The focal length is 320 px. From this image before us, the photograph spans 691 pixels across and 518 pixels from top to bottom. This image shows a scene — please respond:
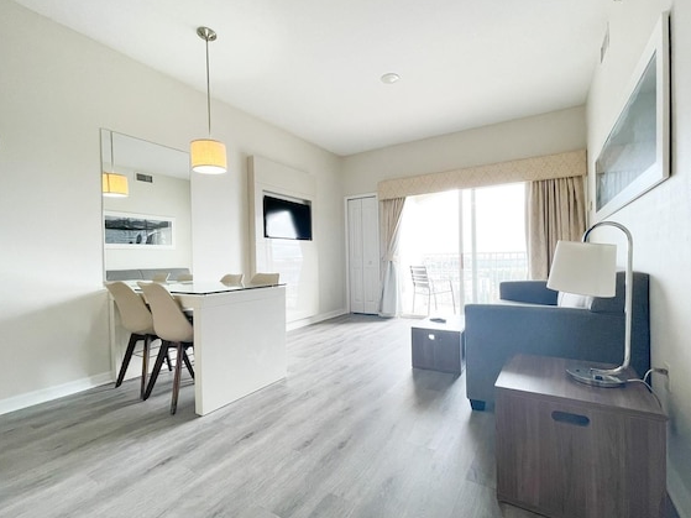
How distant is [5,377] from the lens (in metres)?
2.35

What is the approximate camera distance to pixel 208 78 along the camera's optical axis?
3327 mm

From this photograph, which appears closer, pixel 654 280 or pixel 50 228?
pixel 654 280

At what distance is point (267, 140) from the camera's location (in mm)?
4509

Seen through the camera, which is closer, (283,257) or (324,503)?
(324,503)

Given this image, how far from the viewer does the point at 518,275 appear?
457 cm

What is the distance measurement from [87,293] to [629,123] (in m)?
4.08

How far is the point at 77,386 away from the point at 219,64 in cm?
304

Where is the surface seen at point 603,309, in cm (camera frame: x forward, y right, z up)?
(159, 134, -26)

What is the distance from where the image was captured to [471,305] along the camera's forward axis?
2007mm

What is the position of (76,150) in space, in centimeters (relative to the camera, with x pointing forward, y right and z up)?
(272, -215, 87)

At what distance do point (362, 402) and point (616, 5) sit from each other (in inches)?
132

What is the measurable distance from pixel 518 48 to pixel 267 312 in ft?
10.5

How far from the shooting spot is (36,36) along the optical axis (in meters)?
2.54

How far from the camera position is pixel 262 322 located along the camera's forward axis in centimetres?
259

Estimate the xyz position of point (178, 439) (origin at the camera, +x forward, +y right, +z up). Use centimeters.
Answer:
(188, -94, -102)

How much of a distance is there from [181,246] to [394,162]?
11.6 feet

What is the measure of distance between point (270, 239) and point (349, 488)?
347 centimetres

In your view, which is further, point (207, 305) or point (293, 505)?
point (207, 305)

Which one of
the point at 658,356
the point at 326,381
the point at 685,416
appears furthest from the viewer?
the point at 326,381

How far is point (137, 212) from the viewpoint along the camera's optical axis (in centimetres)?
313

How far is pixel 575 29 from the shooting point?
2.58 metres

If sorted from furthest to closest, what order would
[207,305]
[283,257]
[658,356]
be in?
[283,257], [207,305], [658,356]
